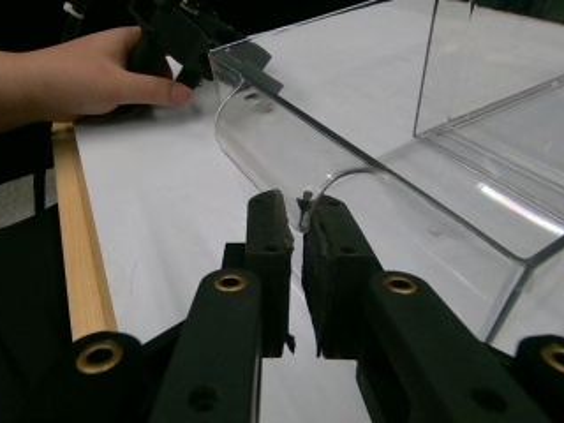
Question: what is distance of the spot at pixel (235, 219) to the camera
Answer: 23.2 centimetres

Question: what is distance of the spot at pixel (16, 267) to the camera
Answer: 27.1 centimetres

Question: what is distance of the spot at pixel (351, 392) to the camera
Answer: 15.5 centimetres

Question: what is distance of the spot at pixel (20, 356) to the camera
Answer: 22.1 centimetres

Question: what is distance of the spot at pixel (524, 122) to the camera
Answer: 27.9 centimetres

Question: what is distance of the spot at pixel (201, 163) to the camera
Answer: 27.9 centimetres

